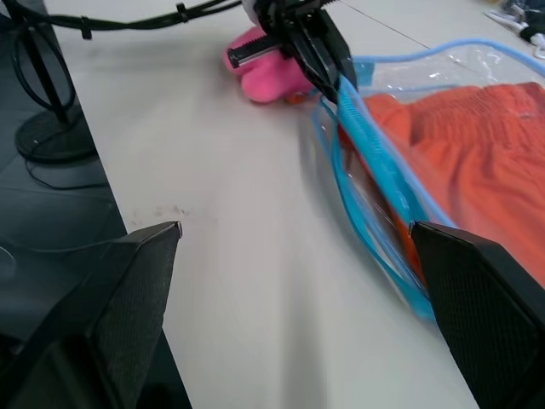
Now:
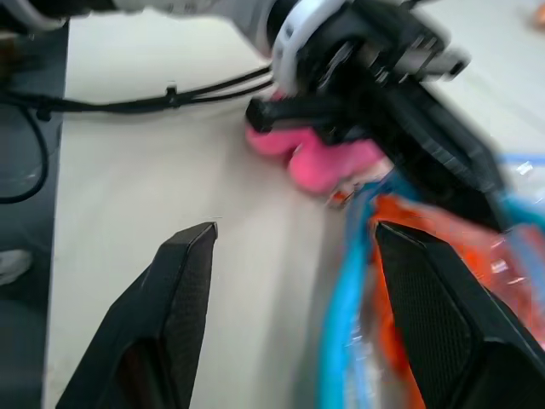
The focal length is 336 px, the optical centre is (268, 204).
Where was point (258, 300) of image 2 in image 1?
[247, 174]
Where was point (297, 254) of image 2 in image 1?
[269, 145]
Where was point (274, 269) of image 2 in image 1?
[254, 156]
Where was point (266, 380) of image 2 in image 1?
[261, 212]
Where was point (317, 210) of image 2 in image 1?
[279, 118]
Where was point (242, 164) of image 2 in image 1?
[217, 94]
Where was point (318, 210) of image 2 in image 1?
[280, 119]
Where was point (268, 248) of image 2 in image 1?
[248, 144]
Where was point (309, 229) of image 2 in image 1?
[275, 131]
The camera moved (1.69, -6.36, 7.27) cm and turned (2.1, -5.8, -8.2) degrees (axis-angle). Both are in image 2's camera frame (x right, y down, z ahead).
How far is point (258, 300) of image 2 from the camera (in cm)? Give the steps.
In image 1: (247, 174)
Lens distortion: small
Corrected for the turn = (247, 174) rotated by (-2.1, 5.8, 8.2) degrees = (285, 186)
Parallax in y = 186 - 300 = -114 px
Pixels from centre = 186 - 204 = -18 px
Depth = (focal length · move down - pixels from centre · move ahead) / parallax = (336 · (-6.36) - (-18) · 7.27) / (-114) = (-2136.96 - (-130.86)) / (-114) = -2006.1 / (-114) = 17.6 cm
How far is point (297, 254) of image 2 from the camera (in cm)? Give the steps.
In image 1: (269, 145)
Lens distortion: small
Corrected for the turn = (269, 145) rotated by (-2.1, 5.8, 8.2) degrees = (310, 160)
Parallax in y = 160 - 254 = -94 px
Pixels from centre = 160 - 204 = -44 px
Depth = (focal length · move down - pixels from centre · move ahead) / parallax = (336 · (-6.36) - (-44) · 7.27) / (-94) = (-2136.96 - (-319.88)) / (-94) = -1817.08 / (-94) = 19.3 cm
